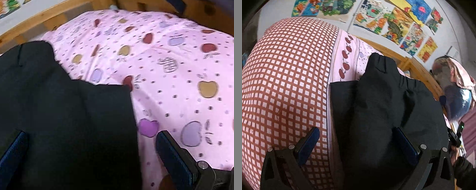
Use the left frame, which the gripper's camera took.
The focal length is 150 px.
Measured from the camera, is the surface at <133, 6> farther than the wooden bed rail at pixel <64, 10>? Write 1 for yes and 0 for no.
0
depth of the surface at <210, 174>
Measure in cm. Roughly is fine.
It's roughly 6 centimetres from the lens.
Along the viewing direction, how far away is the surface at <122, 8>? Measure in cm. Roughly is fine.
It's about 65 centimetres away.
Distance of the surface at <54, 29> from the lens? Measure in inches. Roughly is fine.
It's 29 inches away.
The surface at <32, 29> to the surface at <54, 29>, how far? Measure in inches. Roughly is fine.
Looks like 5 inches.
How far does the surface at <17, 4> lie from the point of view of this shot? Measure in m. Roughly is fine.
It's about 0.60 metres away.
